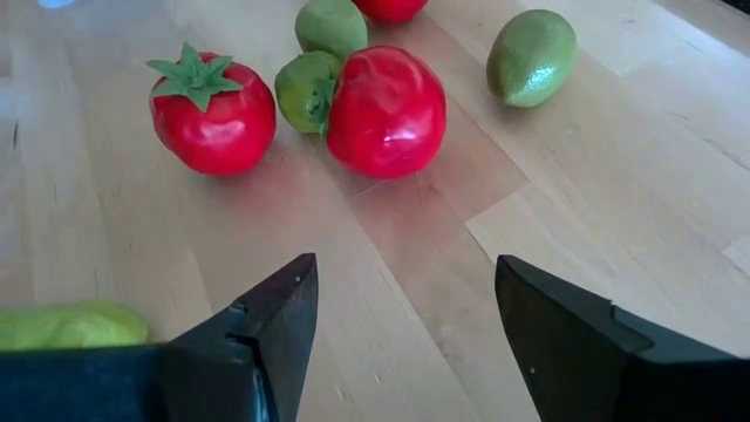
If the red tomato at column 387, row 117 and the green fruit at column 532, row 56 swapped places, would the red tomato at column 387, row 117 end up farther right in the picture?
Yes.
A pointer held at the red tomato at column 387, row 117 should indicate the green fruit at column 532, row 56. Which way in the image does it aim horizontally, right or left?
Right.
